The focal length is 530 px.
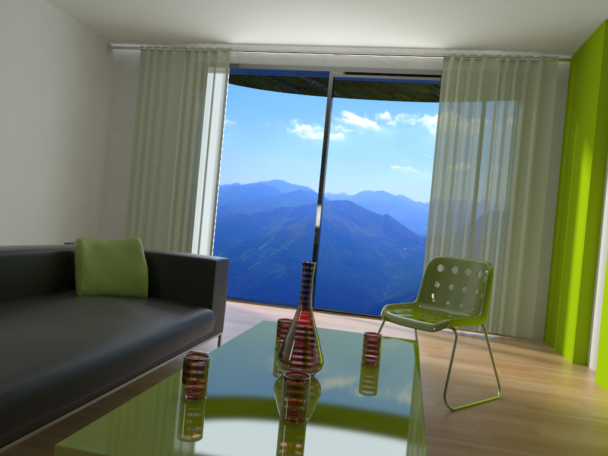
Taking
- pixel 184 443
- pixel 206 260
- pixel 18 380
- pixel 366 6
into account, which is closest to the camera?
pixel 184 443

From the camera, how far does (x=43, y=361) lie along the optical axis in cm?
171

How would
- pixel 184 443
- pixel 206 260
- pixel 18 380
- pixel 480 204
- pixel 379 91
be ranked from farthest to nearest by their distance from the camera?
1. pixel 379 91
2. pixel 480 204
3. pixel 206 260
4. pixel 18 380
5. pixel 184 443

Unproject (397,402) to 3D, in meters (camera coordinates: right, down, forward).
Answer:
(0.29, 0.55, 1.65)

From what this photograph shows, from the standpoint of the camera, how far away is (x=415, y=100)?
1123 centimetres

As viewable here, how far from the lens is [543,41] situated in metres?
4.55

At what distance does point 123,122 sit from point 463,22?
363 centimetres

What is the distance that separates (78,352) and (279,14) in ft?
11.6

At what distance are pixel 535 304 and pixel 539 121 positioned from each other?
169 cm

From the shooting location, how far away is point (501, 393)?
3.05m

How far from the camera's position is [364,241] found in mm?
11412

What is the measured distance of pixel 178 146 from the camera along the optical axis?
217 inches

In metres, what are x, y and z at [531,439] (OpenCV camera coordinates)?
(1.03, 0.96, 2.38)

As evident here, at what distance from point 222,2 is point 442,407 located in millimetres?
3513

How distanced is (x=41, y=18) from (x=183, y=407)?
4.44 metres

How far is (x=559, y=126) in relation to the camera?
4.90 meters

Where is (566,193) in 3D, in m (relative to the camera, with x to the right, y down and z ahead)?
(2.29, -0.30, 4.60)

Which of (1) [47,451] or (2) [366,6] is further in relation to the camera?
(2) [366,6]

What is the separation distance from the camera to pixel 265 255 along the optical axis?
37.7 ft

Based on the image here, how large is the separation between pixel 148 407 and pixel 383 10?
12.2 ft

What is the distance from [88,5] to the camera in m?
4.69

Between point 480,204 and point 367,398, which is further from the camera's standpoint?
point 480,204

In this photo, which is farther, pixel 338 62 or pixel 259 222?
pixel 259 222
